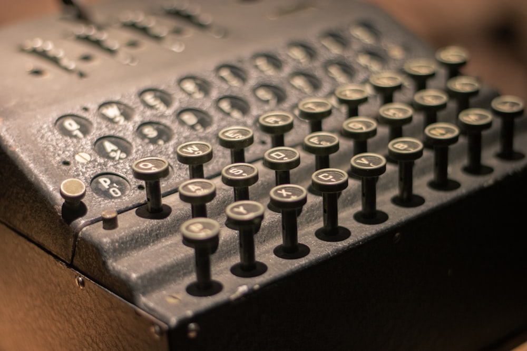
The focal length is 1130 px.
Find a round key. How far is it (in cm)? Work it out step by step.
Pixel: (203, 252)
Edge pixels: (199, 217), (205, 295)
Span in the image = √((205 − 199)² + (295 − 217)²) = 78 px
True span ≈ 2.7 cm
Depth = focal length × true span ÷ span in the image = 1130 × 2.7 ÷ 78 = 39.1 cm
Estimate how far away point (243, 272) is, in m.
0.404
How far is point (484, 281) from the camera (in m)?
0.482
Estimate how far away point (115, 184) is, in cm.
43.9
